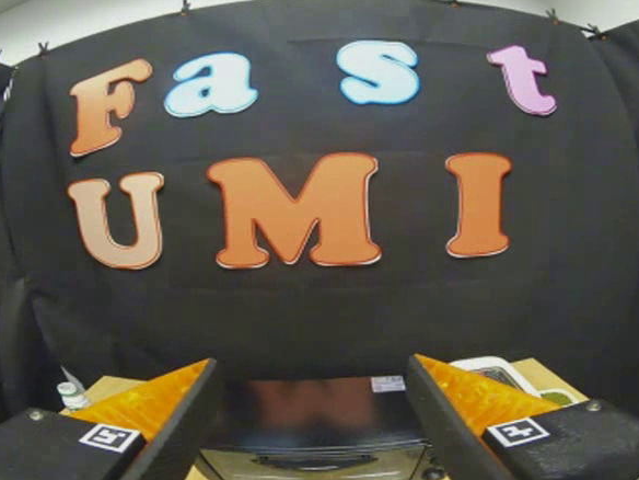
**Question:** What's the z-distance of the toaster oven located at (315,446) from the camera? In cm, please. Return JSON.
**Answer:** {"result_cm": 39.5}

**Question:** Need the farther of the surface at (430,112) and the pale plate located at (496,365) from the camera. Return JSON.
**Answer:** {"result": "surface at (430,112)"}

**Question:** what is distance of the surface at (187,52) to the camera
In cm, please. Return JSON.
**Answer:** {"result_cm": 78.2}

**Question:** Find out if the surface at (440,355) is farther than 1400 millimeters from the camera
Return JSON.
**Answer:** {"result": false}

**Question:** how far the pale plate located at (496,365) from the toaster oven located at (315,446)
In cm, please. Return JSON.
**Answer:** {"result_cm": 40.5}

